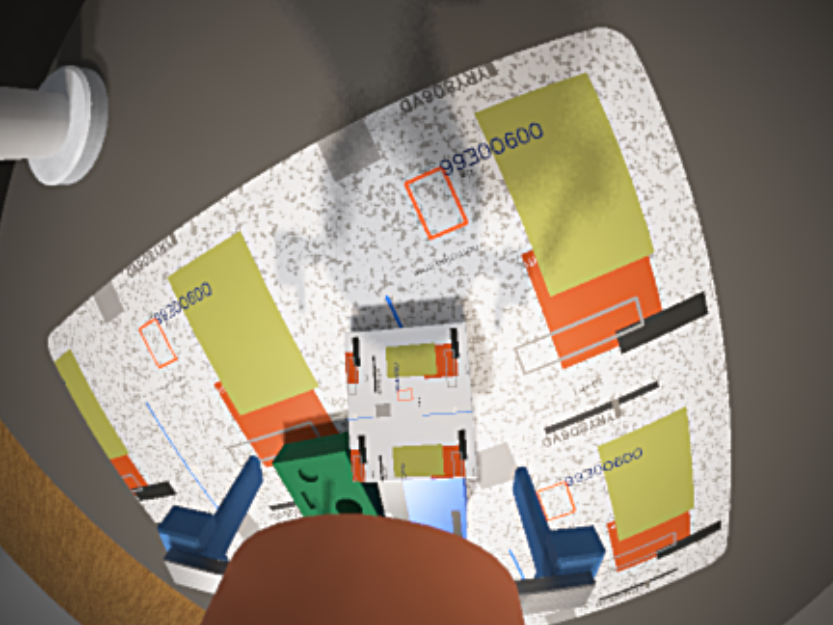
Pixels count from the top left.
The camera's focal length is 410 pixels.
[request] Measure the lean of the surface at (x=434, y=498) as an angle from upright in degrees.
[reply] 90 deg
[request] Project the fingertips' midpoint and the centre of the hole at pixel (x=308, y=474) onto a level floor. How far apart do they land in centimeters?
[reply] 9 centimeters
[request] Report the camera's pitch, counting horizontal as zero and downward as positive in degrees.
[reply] 73 deg
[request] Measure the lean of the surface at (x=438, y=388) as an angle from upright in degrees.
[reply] 63 deg
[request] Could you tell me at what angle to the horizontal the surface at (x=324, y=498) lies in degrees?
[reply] 1 deg
